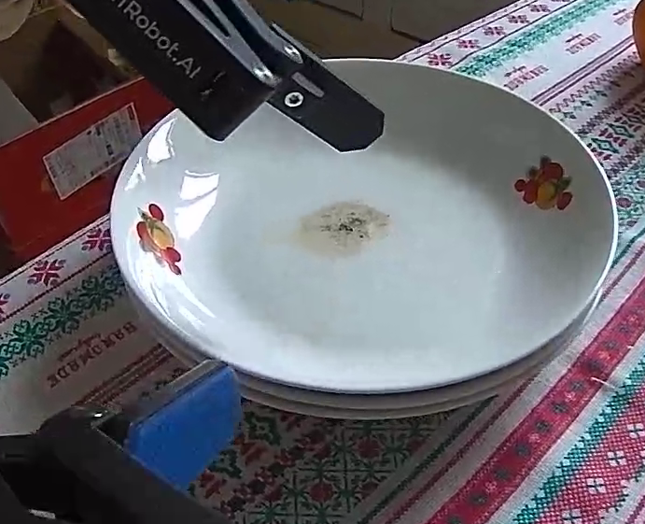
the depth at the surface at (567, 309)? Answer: 21.0 centimeters
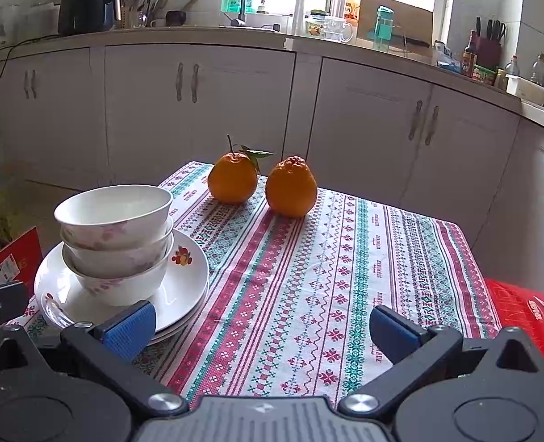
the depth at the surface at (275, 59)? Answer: 100.9 centimeters
